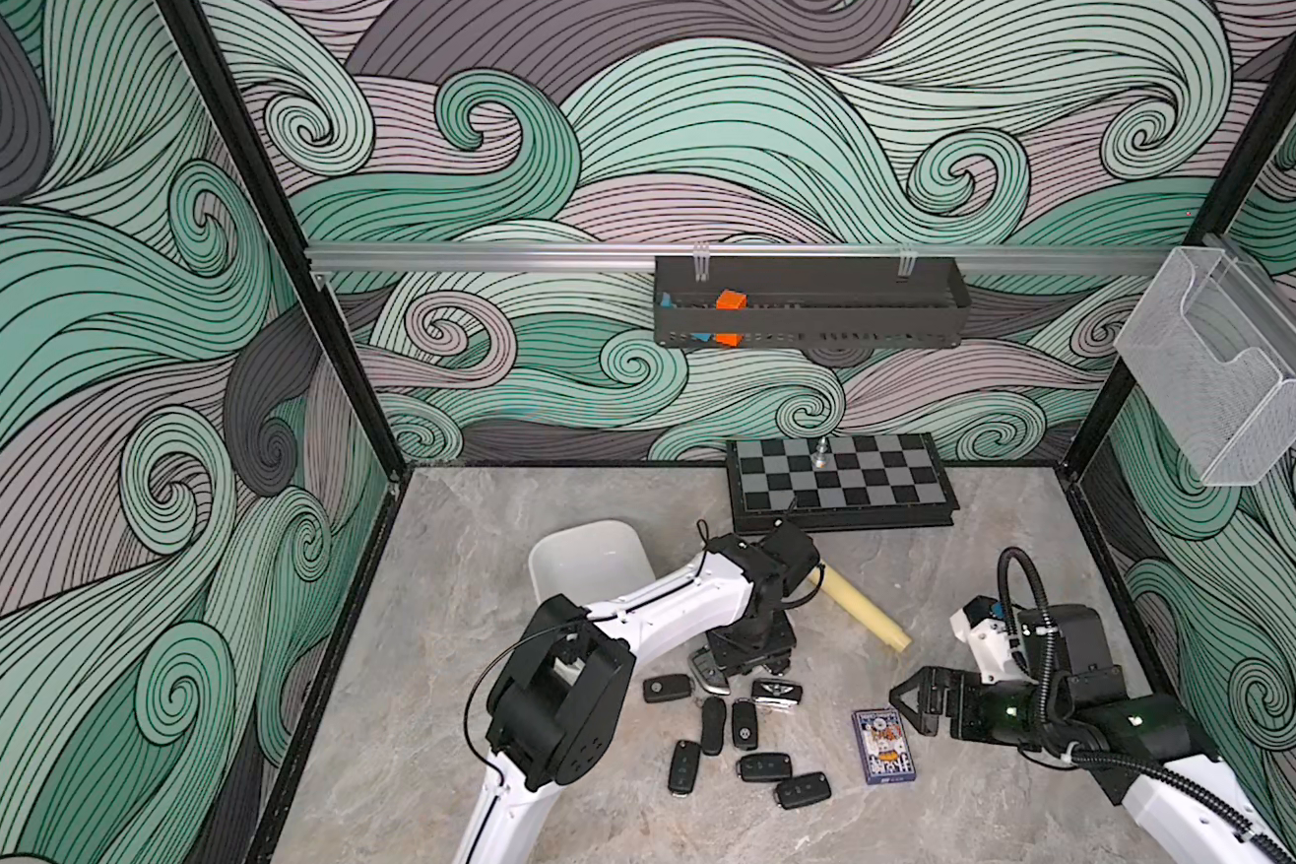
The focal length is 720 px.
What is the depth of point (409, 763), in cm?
90.2
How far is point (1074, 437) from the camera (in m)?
1.23
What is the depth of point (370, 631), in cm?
102.6
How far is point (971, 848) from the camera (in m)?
0.83
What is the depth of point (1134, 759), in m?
0.51
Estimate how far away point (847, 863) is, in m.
0.82
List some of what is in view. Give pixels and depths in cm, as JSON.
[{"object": "black Bentley key fob", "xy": [766, 691], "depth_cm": 95.2}, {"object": "blue playing cards box", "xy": [880, 733], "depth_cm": 90.3}, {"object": "black silver chessboard", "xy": [797, 483], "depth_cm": 116.3}, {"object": "black VW flip key", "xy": [746, 721], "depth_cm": 92.5}, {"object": "black plain key fob", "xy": [714, 708], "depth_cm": 93.6}]
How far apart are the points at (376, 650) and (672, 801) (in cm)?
46.7
